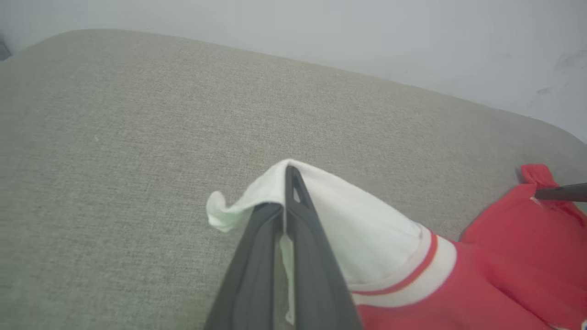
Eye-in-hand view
Q: Report the depth value at the spot at pixel [105, 49]. [centimeters] Roughly is fine. Answer in a sentence.
A: The camera is 29 centimeters from the spot at pixel [105, 49].
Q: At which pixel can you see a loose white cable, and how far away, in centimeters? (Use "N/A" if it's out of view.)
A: N/A
Q: Find the distance between the spot at pixel [512, 51] and the camera. [centimeters] Roughly is fine. Tell me briefly.
A: About 53 centimeters from the camera.
Q: Locate the pale wall with one point. (Use "N/A" if it's out of view.)
A: [366, 31]
